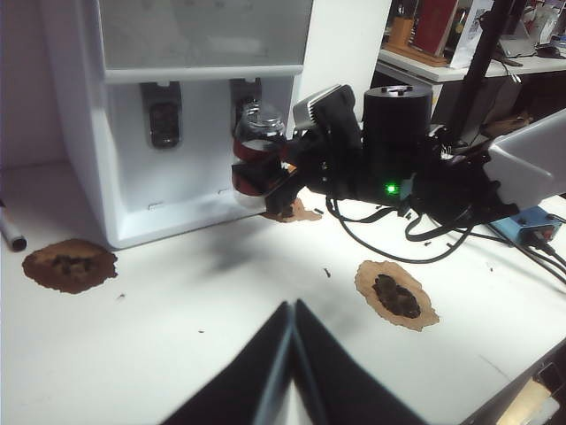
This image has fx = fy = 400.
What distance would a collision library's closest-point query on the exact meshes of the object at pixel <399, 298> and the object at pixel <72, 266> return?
29 cm
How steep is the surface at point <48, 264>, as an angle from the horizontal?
1°
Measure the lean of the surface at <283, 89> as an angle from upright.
4°
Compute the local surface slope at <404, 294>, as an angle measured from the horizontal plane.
0°
